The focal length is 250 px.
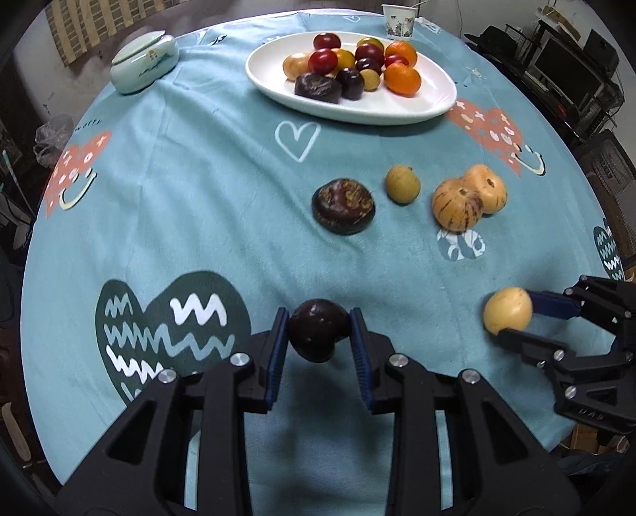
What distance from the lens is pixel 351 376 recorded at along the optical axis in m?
0.13

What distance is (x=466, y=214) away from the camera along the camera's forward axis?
148mm

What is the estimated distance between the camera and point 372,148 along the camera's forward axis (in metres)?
0.20

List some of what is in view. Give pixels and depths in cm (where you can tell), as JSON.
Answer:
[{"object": "dark brown flat fruit", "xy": [343, 206], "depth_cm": 15.6}, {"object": "dark purple round fruit", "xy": [318, 335], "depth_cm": 10.7}, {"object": "pale green lidded ceramic jar", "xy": [143, 64]}, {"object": "white oval plate", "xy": [357, 113], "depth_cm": 17.5}, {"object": "small yellow-green fruit", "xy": [402, 184], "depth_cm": 16.6}, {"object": "paper cup", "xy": [398, 22]}]

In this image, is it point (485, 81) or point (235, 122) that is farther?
point (485, 81)

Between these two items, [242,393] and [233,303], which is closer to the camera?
[242,393]

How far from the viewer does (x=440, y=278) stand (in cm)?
15.8

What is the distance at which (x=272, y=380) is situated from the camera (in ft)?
0.24

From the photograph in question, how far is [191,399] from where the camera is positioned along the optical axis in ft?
0.20

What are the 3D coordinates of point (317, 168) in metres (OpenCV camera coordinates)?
(-0.001, -0.067, 0.189)

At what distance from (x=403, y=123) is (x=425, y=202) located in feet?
0.26

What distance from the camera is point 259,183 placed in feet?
0.60

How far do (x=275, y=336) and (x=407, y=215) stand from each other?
0.13m

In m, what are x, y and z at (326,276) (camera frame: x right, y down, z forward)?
(0.005, 0.016, 0.156)

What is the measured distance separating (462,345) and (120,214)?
0.981ft

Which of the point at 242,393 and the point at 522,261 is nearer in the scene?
the point at 242,393

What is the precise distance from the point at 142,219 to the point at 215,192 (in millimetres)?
71

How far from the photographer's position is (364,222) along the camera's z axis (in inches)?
6.29
